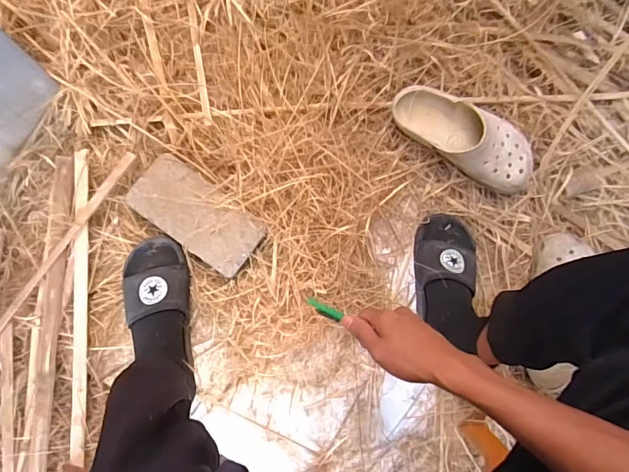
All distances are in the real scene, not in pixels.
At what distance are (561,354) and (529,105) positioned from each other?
45.7 centimetres

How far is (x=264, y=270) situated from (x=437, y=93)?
407 mm

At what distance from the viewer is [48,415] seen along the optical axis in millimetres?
655

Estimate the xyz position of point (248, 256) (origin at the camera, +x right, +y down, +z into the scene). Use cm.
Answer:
(-10.9, 3.4, 70.3)

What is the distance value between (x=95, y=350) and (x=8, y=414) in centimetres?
14.7

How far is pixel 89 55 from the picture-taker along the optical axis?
68.4cm

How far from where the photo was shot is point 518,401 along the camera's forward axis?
38.7cm

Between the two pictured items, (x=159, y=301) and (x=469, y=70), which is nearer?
(x=159, y=301)

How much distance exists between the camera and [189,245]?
68.5 centimetres

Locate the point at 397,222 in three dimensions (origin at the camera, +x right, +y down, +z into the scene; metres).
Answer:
(0.150, -0.025, 0.779)

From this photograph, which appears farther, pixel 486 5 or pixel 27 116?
pixel 486 5

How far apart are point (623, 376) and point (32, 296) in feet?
2.652

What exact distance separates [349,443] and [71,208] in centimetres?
60.3

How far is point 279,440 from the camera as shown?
0.718 meters

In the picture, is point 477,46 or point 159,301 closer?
point 159,301

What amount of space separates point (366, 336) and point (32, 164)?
0.600 meters

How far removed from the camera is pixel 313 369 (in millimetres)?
733

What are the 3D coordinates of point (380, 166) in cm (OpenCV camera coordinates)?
(11.6, -12.2, 76.3)

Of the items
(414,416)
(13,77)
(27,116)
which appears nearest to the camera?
(13,77)

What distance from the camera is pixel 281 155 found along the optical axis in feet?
2.327

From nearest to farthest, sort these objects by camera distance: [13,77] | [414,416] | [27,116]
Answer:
1. [13,77]
2. [27,116]
3. [414,416]

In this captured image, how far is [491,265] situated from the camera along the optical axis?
76.6cm

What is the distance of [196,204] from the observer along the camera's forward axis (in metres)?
0.687
